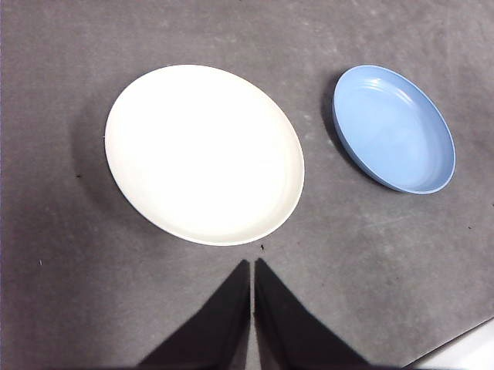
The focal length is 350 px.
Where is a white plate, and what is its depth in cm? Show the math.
Pixel: (203, 153)
Endpoints: (111, 108), (297, 201)
Span in the image = √((297 - 111)² + (201 - 108)²) = 208 px
True span ≈ 20.3 cm
Distance from the camera = focal length · true span / span in the image = 350 · 20.3 / 208 = 34.2 cm
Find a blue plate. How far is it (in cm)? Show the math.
Pixel: (394, 127)
Endpoints: (338, 77), (445, 184)
Span in the image = √((445 - 338)² + (184 - 77)²) = 151 px
True span ≈ 20.5 cm
Distance from the camera = focal length · true span / span in the image = 350 · 20.5 / 151 = 47.5 cm
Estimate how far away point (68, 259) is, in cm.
28.5
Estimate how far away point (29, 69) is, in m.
0.338
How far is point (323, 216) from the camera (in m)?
0.404
